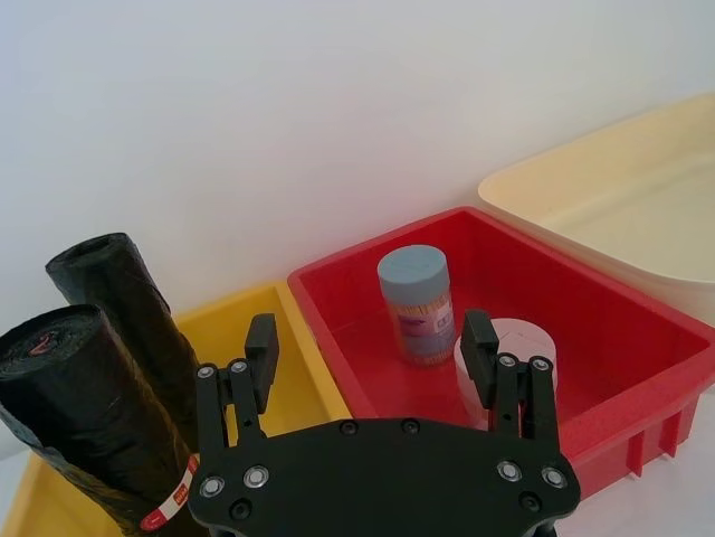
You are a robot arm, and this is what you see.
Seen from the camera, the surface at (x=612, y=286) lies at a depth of 254 mm.
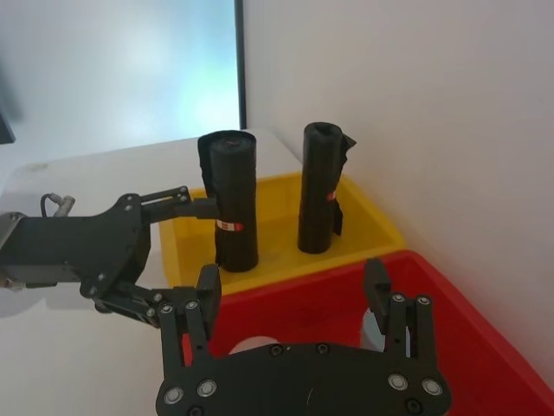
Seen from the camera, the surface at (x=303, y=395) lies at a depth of 103 mm.
